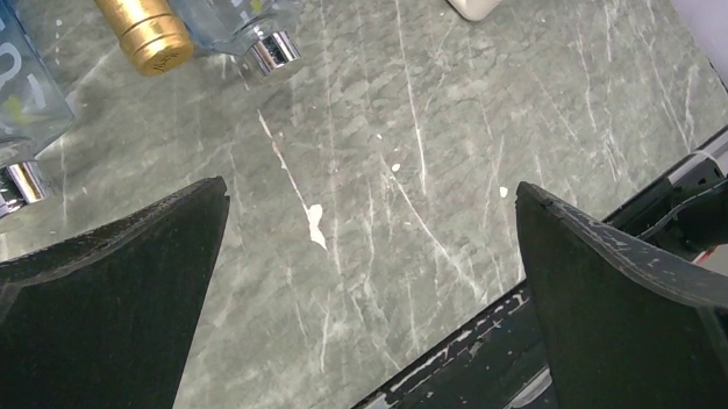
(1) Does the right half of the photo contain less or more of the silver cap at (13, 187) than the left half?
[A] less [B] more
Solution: [A]
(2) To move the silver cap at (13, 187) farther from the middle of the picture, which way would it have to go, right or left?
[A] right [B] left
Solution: [B]
